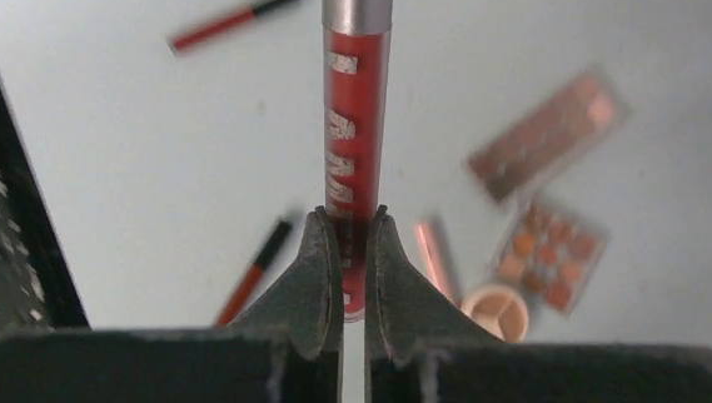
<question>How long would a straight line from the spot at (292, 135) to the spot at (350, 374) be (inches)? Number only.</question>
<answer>13.4</answer>
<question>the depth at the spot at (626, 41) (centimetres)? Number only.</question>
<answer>43.1</answer>
